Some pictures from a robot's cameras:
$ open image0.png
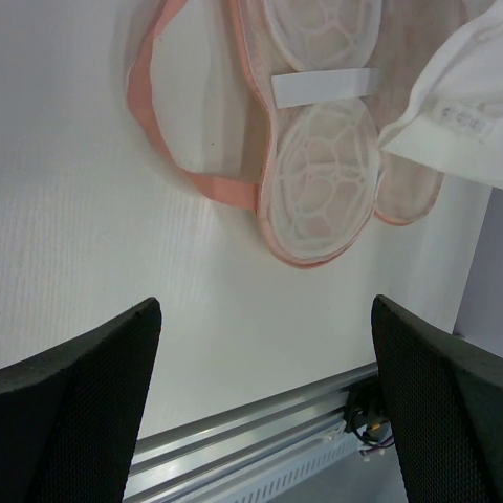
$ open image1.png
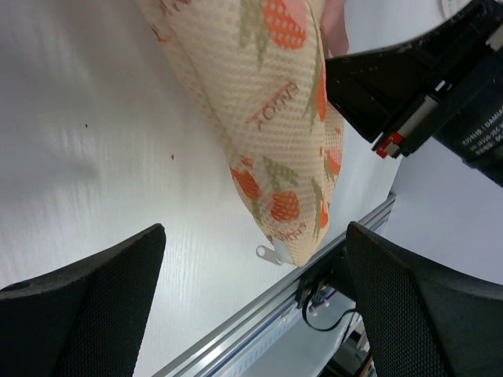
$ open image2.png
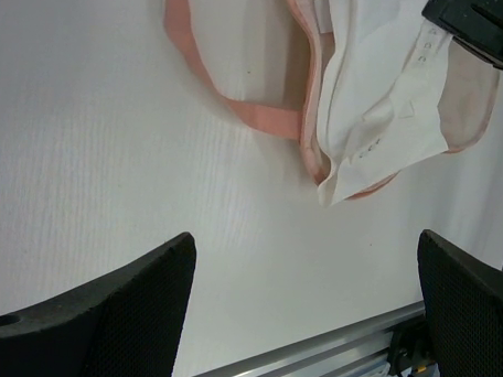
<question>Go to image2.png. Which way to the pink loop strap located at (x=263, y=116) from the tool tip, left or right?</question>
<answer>left</answer>
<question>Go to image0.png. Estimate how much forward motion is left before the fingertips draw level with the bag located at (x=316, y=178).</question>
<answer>21.6 cm</answer>
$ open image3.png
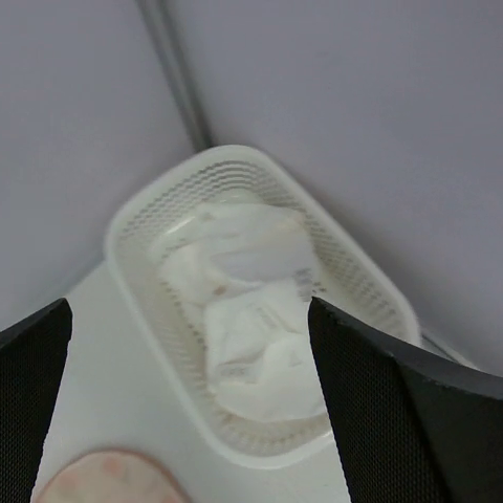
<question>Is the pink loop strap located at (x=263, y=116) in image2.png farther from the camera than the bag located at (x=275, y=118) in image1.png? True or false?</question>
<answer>true</answer>
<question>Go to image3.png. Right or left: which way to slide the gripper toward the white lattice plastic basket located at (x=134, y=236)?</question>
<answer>left</answer>
